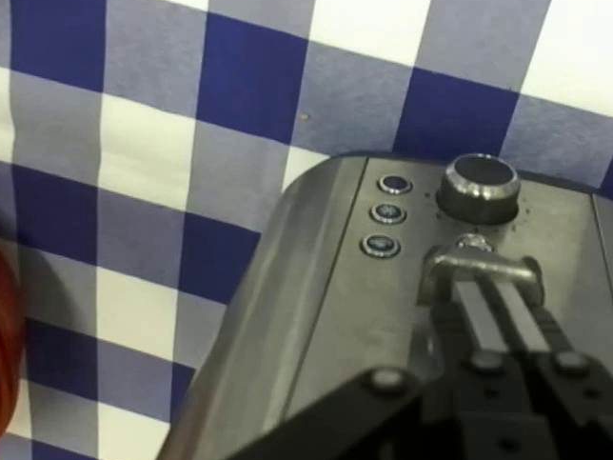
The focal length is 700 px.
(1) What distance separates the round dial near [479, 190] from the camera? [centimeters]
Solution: About 21.6 cm.
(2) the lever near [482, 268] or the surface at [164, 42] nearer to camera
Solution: Pretty sure it's the lever near [482, 268].
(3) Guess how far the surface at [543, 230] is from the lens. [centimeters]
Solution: Maybe 21.9 cm.
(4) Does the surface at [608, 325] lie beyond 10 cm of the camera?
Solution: yes
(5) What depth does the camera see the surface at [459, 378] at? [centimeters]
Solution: Roughly 12.2 cm from the viewpoint.
